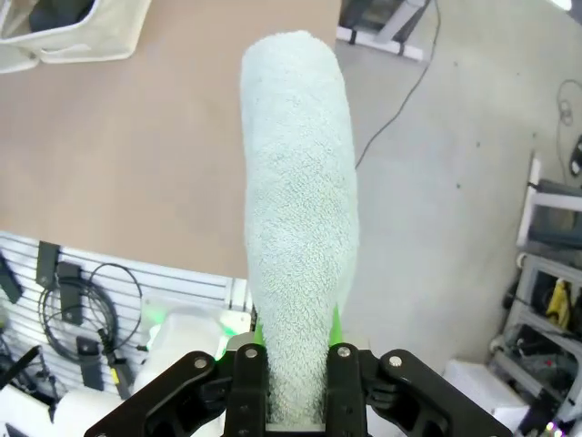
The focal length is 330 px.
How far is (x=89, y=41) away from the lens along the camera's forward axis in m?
0.364

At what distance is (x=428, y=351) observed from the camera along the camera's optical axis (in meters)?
1.556

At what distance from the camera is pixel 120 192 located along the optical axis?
1.606 feet

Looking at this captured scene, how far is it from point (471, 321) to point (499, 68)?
4.460 feet

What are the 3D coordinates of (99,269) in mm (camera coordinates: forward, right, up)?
(650, -429, -99)

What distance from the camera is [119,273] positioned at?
65.5cm

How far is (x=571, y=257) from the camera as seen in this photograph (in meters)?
1.443

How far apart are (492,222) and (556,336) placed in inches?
26.18

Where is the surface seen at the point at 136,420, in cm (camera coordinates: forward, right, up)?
(7.4, -4.3, -5.4)

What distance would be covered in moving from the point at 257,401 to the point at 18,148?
668 millimetres

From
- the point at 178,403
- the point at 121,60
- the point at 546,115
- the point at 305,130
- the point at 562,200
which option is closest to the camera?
the point at 178,403

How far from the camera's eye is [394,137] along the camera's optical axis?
4.582 feet

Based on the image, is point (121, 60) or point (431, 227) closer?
point (121, 60)

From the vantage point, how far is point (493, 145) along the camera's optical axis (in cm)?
141.8

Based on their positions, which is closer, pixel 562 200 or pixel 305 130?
pixel 305 130

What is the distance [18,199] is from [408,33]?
153.0 cm

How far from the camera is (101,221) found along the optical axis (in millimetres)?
495

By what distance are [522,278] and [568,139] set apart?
35.71 inches

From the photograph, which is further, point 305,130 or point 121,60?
point 121,60

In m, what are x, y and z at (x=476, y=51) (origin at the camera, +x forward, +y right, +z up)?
(1.346, 0.944, 0.891)

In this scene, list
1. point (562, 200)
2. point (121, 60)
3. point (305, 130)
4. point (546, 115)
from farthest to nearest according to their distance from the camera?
point (546, 115), point (562, 200), point (121, 60), point (305, 130)

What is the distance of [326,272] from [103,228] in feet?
1.633

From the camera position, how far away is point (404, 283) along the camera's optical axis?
149.4 cm
